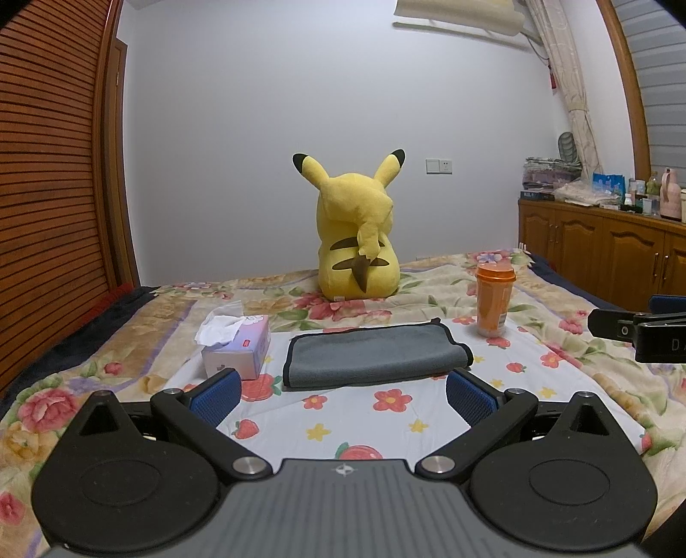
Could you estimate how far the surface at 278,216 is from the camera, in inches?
70.4
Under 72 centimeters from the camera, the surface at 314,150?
Nope
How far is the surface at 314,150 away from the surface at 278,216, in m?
0.439
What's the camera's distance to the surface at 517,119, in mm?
1695
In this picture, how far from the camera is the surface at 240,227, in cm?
178.0
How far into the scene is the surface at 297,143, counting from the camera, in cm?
166.8
